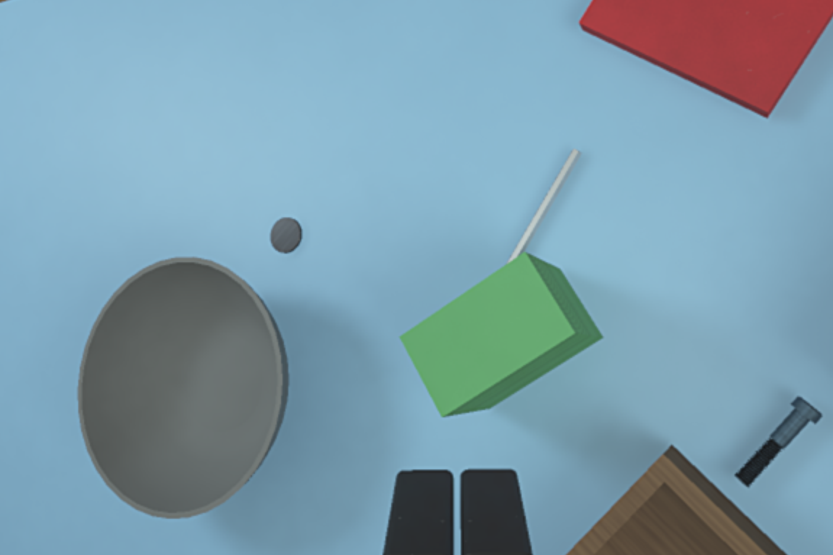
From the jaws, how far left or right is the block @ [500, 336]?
Right by 1.9 cm
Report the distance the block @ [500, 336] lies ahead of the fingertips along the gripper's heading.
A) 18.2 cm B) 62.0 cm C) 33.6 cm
A) 18.2 cm
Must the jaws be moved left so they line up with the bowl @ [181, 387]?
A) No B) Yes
B) Yes
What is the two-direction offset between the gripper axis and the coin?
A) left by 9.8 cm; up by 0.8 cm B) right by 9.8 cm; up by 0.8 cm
A) left by 9.8 cm; up by 0.8 cm
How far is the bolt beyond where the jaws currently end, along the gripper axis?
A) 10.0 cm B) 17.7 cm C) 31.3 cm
B) 17.7 cm
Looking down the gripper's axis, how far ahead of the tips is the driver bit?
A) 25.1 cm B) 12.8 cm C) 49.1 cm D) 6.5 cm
A) 25.1 cm
